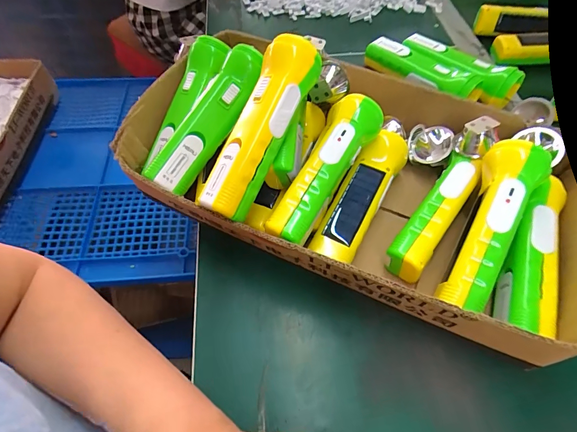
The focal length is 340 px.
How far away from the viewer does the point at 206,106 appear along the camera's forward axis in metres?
0.329

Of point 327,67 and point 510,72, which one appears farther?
point 510,72

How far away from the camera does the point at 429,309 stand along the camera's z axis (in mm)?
259

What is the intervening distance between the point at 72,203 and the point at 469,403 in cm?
63.7

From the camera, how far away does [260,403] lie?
278 mm

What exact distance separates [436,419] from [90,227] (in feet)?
1.865

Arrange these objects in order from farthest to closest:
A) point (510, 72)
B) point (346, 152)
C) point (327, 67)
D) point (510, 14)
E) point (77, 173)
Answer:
point (77, 173), point (510, 14), point (510, 72), point (327, 67), point (346, 152)

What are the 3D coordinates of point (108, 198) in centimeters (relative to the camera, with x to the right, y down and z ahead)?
(-32.4, -3.1, 61.0)

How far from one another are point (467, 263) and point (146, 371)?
0.861ft

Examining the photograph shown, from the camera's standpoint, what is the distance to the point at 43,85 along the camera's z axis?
0.691m

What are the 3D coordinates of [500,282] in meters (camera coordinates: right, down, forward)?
(0.183, 0.058, 0.300)

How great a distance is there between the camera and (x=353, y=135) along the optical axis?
317 mm

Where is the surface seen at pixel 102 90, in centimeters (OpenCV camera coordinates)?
(-42.2, -28.4, 76.7)

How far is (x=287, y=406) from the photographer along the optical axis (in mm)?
277

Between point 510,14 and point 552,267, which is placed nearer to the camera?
point 552,267

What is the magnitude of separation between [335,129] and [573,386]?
0.292 metres

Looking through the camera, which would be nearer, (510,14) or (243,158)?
(243,158)

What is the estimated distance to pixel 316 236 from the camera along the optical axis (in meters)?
0.325

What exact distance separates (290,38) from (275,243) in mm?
174

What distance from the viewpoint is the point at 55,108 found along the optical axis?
71.5 cm

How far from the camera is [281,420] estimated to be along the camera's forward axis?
0.272m

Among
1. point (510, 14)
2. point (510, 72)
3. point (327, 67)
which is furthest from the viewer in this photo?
point (510, 14)

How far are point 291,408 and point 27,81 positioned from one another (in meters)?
0.790
